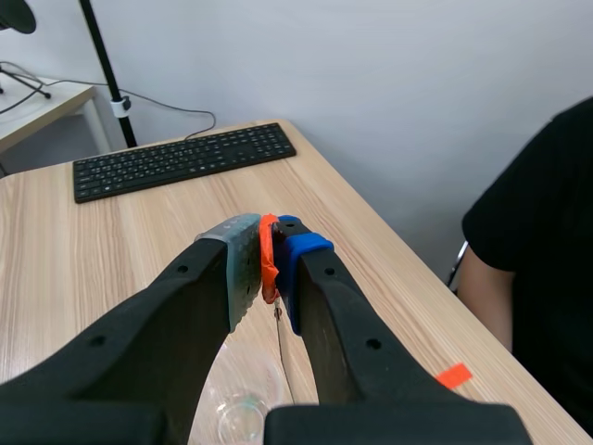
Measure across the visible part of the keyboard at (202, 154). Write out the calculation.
Physical size ≈ 41.4 cm
Opposite edges: (74, 183), (286, 136)
Size in the image = sqrt((286 - 74)^2 + (183 - 136)^2) = 217 px
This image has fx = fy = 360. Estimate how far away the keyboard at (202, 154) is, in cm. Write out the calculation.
Depth = focal length * physical size / size in the image = 360 * 41.4 / 217 = 68.7 cm
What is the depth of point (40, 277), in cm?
51.1
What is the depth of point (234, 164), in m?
0.707
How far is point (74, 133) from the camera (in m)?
1.016
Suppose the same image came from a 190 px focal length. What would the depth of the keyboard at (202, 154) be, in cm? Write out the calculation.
Depth = focal length * physical size / size in the image = 190 * 41.4 / 217 = 36.2 cm
